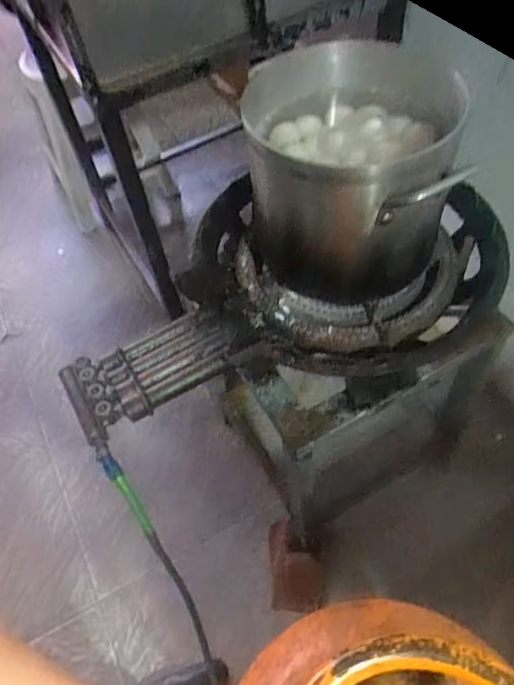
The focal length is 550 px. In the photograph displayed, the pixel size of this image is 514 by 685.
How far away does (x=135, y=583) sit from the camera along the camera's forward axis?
1.242m

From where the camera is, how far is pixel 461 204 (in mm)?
869

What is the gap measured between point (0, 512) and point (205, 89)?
1544 millimetres

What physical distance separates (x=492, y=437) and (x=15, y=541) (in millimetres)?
1195

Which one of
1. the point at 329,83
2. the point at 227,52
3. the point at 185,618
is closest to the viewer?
the point at 329,83

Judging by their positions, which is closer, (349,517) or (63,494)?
(349,517)

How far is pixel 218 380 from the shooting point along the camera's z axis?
1.256 metres

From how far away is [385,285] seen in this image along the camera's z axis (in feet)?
2.459

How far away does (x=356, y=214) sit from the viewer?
63.6cm

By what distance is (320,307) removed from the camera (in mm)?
812

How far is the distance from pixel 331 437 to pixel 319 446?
0.038m

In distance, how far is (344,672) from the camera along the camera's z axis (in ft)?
1.139

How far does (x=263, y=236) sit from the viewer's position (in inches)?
31.69

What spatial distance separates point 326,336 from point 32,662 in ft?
1.758

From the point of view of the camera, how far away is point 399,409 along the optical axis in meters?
1.228

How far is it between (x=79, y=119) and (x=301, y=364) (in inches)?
60.39

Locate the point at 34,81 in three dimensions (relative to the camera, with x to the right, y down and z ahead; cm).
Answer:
(-69.2, -81.2, 170.7)

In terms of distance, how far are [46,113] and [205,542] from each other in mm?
1471

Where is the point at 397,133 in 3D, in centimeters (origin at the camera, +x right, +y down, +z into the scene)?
(18.7, -27.7, 72.8)

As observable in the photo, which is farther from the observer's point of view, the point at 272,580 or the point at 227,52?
the point at 272,580

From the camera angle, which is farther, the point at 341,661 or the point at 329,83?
the point at 329,83

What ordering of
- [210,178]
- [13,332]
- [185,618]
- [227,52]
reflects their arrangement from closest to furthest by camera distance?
[227,52] → [185,618] → [13,332] → [210,178]

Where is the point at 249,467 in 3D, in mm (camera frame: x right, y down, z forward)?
(-17, 305, 1339)
